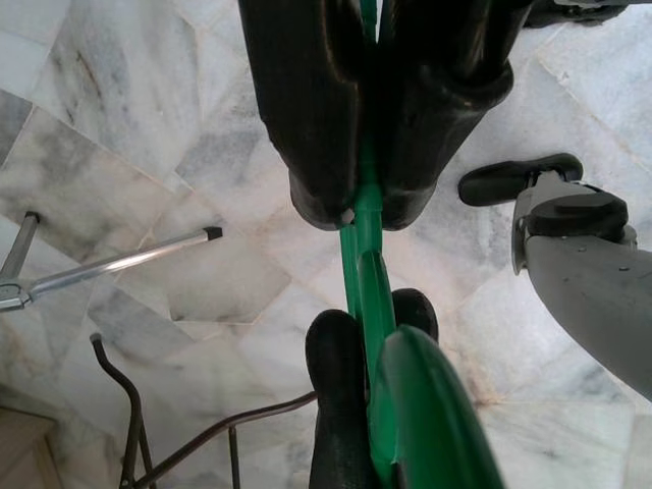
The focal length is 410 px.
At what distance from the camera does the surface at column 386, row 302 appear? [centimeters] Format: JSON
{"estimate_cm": 8.2}
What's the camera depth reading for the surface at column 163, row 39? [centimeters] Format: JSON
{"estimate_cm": 70.8}
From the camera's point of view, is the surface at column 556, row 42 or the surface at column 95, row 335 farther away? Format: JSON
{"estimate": "surface at column 95, row 335"}
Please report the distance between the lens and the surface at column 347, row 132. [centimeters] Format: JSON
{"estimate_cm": 6.1}
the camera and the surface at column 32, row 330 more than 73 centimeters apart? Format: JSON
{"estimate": true}
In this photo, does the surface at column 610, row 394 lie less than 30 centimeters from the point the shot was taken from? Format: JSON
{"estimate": false}
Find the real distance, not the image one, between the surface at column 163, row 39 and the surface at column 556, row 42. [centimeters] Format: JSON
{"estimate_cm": 64.5}
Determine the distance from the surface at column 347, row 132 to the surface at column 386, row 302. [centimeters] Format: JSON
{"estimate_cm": 3.6}
